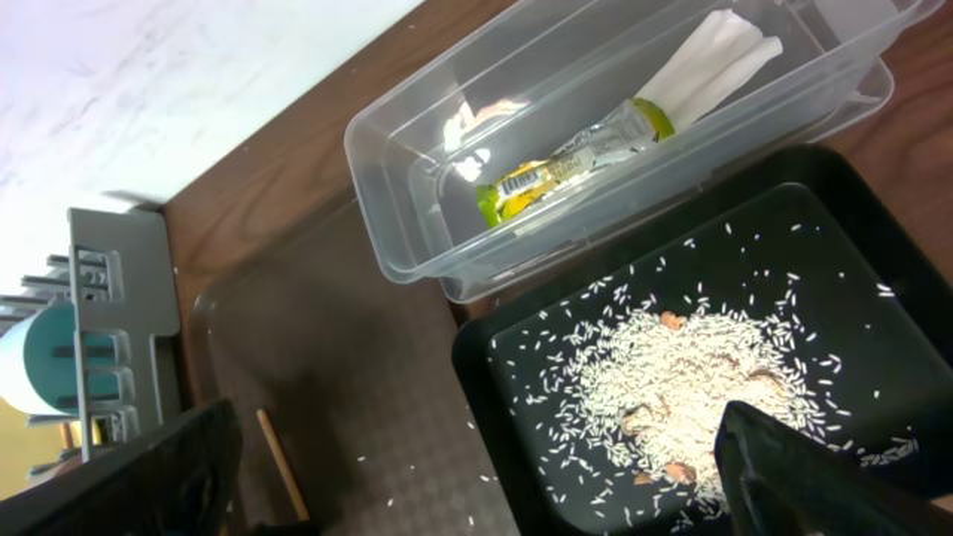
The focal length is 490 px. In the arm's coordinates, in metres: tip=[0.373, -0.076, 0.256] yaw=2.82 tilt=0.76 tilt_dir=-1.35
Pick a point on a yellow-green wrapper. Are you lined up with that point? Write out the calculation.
Yellow-green wrapper: at (574, 155)
Spot straight below the gripper: (643, 388)
Gap right in the image ≈ -0.028 m
Gap up in the image ≈ 0.152 m
Image right, in the arm's axes = (cos(yaw), sin(yaw)) = (cos(2.82), sin(2.82)) = (-0.949, 0.316)
Image up, in the arm's axes = (-sin(yaw), cos(yaw)) = (-0.316, -0.949)
Move = gap right · image right + gap up · image up = -0.028 · (-0.949, 0.316) + 0.152 · (-0.316, -0.949) = (-0.021, -0.153) m
New position = tip + move = (0.373, -0.076) + (-0.021, -0.153) = (0.352, -0.229) m
Distance to move = √((-0.021)² + (-0.153)²) = 0.154 m
Lined up (within 0.02 m)? 0.154 ≥ 0.02, so no
